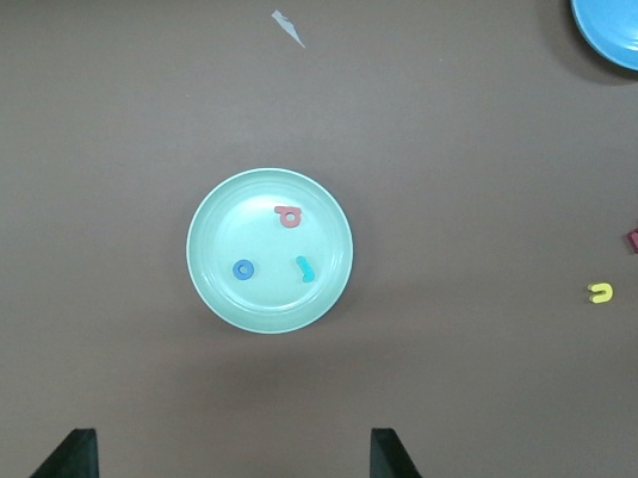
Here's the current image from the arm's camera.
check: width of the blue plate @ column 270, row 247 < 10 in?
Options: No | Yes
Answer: Yes
